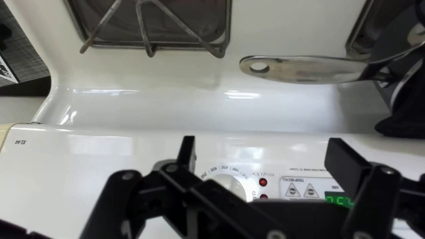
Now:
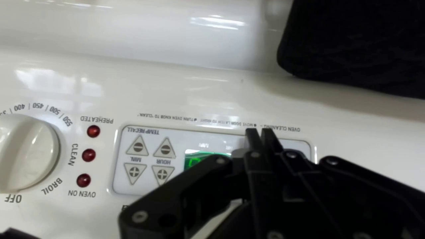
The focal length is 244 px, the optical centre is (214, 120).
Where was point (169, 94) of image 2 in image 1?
[305, 154]
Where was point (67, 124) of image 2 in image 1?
[246, 178]
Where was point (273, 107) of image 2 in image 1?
[377, 158]
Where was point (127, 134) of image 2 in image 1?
[284, 183]
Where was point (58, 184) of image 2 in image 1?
hidden
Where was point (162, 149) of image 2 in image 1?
[308, 191]
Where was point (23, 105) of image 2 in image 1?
[215, 168]
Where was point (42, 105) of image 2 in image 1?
[227, 166]
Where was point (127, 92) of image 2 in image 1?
[278, 154]
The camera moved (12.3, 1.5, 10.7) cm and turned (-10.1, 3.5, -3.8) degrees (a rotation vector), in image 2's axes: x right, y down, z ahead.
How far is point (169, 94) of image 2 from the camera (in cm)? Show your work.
In image 1: (305, 154)
Lens distortion: small
With the camera's turn undone = (305, 154) rotated by (10.1, -3.5, 3.8) degrees = (287, 116)
Shift in x = 287 - 169 = 118 px
Pixels from centre = 287 - 214 = 73 px
Depth = (focal length * move right - pixels from centre * move ahead) / shift = (244 * 12.3 - 73 * 10.7) / 118 = (3001.2 - 781.1) / 118 = 2220.1 / 118 = 18.8 cm
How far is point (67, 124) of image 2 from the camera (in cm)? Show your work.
In image 1: (246, 178)
Lens distortion: small
With the camera's turn undone = (246, 178) rotated by (10.1, -3.5, 3.8) degrees = (228, 135)
Shift in x = 228 - 67 = 161 px
Pixels from centre = 228 - 214 = 14 px
Depth = (focal length * move right - pixels from centre * move ahead) / shift = (244 * 12.3 - 14 * 10.7) / 161 = (3001.2 - 149.8) / 161 = 2851.4 / 161 = 17.7 cm
